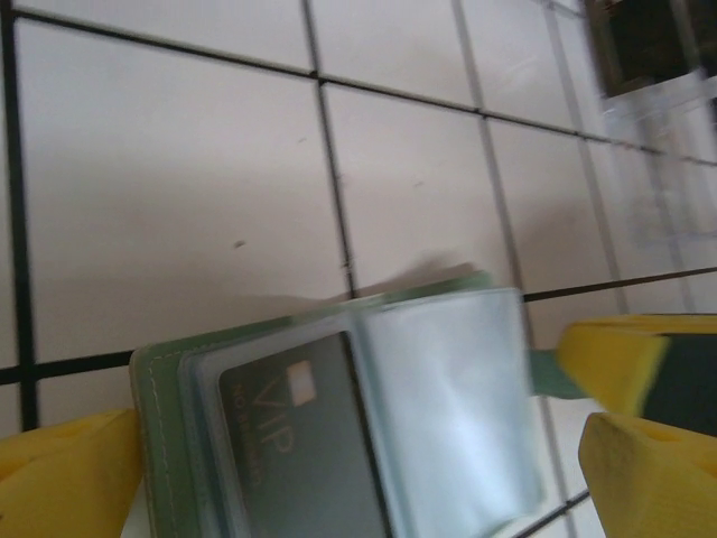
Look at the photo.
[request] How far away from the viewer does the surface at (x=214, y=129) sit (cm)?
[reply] 14.9
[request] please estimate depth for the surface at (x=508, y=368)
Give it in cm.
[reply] 17.7
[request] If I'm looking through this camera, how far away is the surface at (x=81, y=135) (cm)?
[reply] 12.6
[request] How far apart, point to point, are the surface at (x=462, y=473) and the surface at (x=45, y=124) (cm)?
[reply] 17.5
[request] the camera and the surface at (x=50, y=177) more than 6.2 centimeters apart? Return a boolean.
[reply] true
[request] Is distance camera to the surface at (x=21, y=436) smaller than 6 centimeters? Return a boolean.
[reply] false
